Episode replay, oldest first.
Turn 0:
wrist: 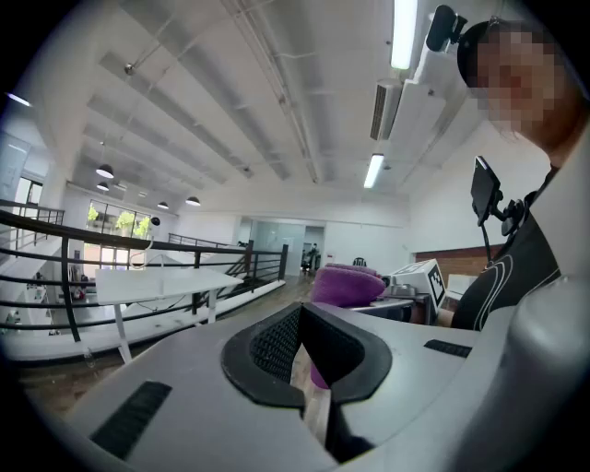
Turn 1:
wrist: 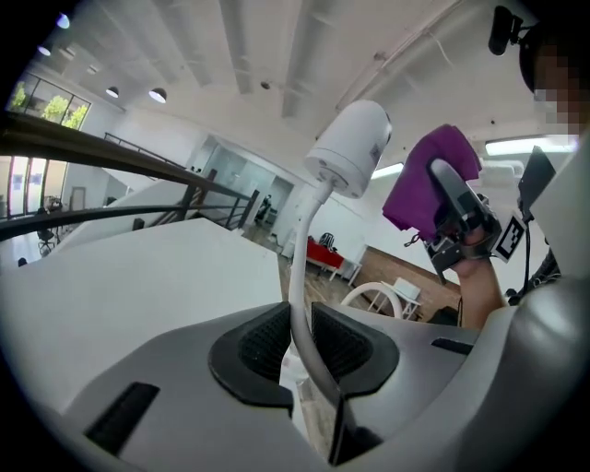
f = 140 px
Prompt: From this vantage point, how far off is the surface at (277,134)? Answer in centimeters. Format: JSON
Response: {"value_cm": 371}

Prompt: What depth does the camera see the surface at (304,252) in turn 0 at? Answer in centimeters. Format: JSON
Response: {"value_cm": 694}

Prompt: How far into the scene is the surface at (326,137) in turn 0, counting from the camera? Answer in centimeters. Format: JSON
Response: {"value_cm": 270}

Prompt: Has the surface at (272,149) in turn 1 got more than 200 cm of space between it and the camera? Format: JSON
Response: {"value": true}

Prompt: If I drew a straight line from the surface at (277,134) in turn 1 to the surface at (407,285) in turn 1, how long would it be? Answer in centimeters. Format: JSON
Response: {"value_cm": 533}

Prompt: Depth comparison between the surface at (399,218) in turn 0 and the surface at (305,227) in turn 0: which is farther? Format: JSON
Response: {"value": "surface at (305,227) in turn 0"}

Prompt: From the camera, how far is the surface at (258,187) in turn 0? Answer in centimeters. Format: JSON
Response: {"value_cm": 550}

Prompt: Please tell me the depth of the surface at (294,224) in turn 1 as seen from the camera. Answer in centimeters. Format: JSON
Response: {"value_cm": 405}

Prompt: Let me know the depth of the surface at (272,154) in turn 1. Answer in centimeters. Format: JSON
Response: {"value_cm": 382}

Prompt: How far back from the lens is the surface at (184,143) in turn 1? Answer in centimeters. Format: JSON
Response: {"value_cm": 336}

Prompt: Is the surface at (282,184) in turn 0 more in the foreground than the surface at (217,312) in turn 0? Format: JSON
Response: {"value": false}

